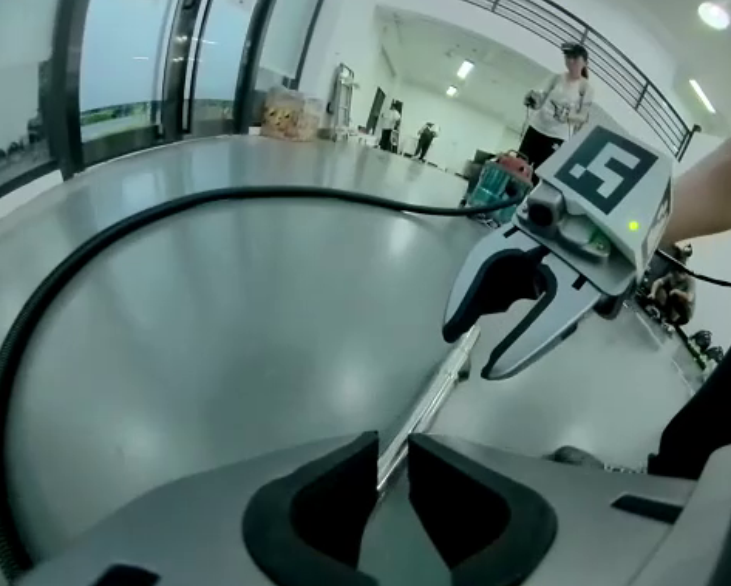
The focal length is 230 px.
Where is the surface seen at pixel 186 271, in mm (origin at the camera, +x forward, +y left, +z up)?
(410, 353, 49)

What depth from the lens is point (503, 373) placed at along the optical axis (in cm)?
13.5

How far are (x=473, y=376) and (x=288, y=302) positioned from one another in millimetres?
356

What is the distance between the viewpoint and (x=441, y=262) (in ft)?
2.266

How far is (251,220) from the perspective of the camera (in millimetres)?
621

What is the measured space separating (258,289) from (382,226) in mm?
503

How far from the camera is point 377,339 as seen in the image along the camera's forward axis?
387 millimetres

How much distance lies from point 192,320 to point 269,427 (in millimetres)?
217

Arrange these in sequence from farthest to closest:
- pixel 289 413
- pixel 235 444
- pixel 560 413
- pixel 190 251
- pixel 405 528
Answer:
pixel 190 251 > pixel 560 413 > pixel 289 413 > pixel 235 444 > pixel 405 528

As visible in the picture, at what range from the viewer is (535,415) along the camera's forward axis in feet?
1.041

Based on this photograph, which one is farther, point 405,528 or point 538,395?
point 538,395

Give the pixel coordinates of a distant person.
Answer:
(564,91)

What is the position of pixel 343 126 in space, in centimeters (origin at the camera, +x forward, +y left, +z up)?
(327.4, 38.2, 258.7)

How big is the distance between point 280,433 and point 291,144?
7.893 ft

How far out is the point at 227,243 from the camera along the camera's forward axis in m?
0.511

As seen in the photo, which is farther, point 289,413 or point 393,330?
point 393,330

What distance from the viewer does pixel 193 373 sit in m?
0.266

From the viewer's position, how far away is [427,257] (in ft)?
2.266
